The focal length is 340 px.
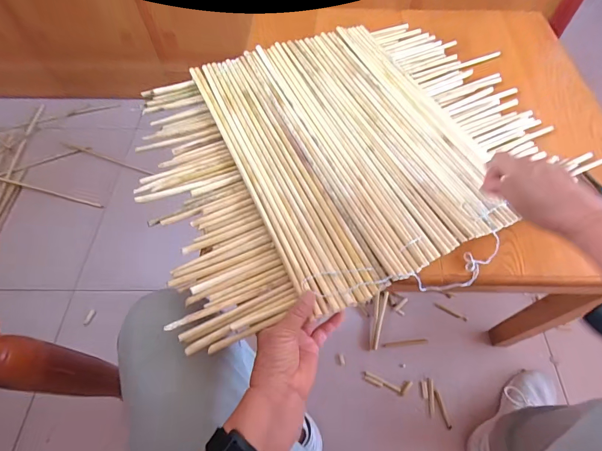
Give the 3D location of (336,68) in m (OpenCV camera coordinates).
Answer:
(0.066, -0.285, 0.612)

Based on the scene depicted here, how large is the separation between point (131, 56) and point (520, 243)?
1338 millimetres

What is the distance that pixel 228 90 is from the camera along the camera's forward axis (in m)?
0.590

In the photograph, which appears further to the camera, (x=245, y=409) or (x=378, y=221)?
(x=378, y=221)

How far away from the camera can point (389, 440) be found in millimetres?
720

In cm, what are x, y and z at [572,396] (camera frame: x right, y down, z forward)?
(62.2, 39.2, 75.7)

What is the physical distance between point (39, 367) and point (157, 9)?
3.357 feet

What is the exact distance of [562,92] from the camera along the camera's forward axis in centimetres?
59.4

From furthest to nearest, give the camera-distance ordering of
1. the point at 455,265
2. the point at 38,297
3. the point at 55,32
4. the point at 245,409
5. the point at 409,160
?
the point at 55,32 > the point at 38,297 > the point at 409,160 > the point at 455,265 > the point at 245,409

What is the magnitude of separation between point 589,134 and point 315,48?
49.6 centimetres

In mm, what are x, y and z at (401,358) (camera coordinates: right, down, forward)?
(242, 320, 807)

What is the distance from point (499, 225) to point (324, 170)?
24.6cm

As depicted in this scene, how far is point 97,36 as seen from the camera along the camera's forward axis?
3.881 ft

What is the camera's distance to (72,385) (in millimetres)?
533

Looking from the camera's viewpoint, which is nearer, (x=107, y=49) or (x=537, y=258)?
(x=537, y=258)

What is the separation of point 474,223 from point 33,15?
148.7 centimetres

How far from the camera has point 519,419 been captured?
1.943 ft

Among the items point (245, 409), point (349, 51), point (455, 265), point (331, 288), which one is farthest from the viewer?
point (349, 51)

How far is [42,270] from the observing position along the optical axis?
0.910 m

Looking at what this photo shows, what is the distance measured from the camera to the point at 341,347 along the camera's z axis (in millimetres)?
824

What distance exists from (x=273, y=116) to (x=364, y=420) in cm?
66.1

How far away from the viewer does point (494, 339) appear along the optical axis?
2.633 ft

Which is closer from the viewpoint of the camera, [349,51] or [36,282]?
[349,51]
